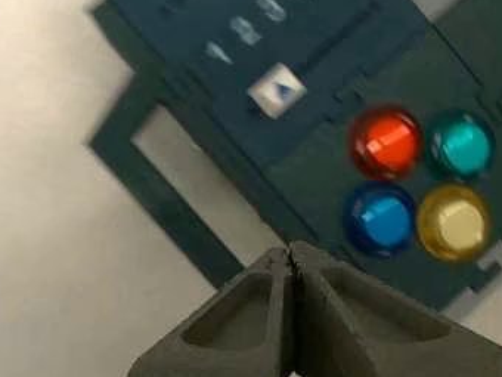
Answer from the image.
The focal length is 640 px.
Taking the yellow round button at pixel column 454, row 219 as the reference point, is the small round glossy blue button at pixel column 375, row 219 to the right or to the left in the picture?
Left.

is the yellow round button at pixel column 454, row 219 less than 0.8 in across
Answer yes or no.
No.

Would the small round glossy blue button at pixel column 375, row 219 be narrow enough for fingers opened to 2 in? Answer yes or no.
Yes.

